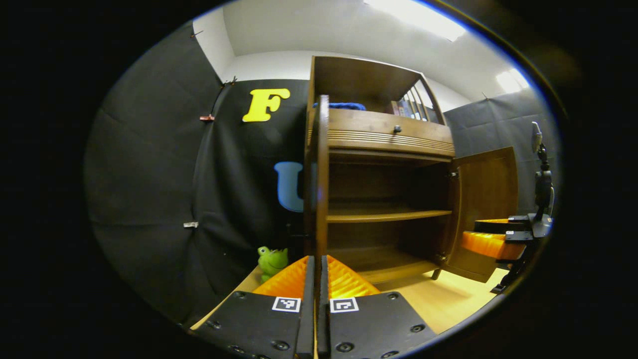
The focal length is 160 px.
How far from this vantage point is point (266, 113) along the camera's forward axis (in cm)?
90.4

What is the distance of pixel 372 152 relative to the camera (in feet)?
1.535

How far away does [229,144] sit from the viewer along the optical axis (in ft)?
2.763

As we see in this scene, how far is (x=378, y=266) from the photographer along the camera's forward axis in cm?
59.3

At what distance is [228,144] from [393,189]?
3.341 ft

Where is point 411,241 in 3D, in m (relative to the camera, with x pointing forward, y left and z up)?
(0.735, -0.533, -0.385)

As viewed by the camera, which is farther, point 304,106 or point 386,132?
point 304,106

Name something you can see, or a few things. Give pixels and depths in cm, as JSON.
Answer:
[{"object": "green frog toy", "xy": [272, 262], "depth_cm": 50.9}]

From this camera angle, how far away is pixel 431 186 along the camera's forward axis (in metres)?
0.598

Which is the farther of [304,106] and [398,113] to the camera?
[304,106]

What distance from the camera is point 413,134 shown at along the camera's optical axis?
0.459m

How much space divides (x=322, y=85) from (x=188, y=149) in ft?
2.958

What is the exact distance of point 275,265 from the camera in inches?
19.96

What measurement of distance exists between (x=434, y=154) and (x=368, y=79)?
619 millimetres

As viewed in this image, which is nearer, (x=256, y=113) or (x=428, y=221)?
(x=428, y=221)

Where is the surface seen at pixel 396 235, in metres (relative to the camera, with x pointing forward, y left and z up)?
(0.830, -0.473, -0.372)

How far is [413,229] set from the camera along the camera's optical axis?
73.6 cm

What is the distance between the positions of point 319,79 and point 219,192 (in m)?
0.963
